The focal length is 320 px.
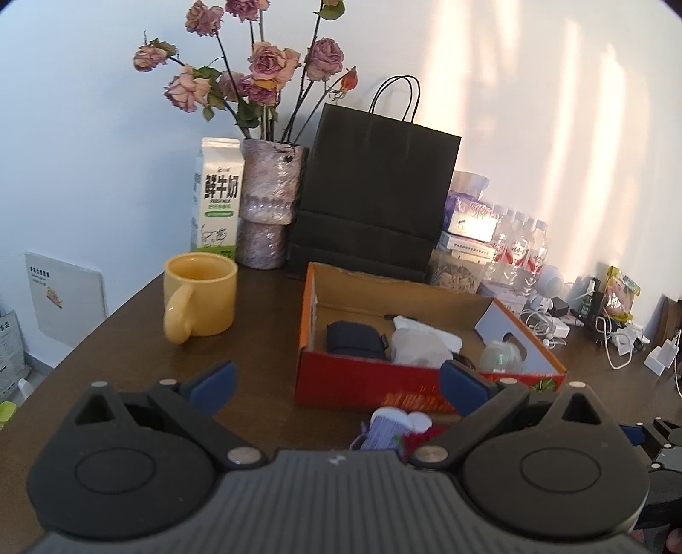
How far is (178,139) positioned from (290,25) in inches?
14.09

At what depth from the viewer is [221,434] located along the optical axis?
6.6cm

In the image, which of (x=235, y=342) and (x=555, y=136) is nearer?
(x=235, y=342)

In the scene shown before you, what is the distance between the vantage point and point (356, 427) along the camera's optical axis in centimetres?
29.0

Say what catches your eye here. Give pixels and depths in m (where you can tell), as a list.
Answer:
- dark blue pouch (354,339): 0.386 m
- clear plastic case (416,347)
- red cardboard box (367,382): 0.287 m
- yellow mug (200,294): 0.341 m

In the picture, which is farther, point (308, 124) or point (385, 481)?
point (308, 124)

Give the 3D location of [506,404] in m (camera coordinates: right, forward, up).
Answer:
(0.048, 0.077, -0.034)

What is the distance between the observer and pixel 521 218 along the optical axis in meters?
0.645

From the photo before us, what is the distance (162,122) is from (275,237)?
406 mm

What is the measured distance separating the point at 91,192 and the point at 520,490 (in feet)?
3.162

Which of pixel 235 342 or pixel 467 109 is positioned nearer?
pixel 235 342

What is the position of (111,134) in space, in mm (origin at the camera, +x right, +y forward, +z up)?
(-575, 586, 381)

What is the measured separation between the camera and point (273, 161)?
51.0cm

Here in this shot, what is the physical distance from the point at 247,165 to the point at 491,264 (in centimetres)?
54.9

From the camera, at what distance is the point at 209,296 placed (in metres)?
0.348

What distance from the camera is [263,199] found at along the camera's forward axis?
1.755 feet

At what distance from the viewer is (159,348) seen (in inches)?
12.78

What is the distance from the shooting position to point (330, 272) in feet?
1.588
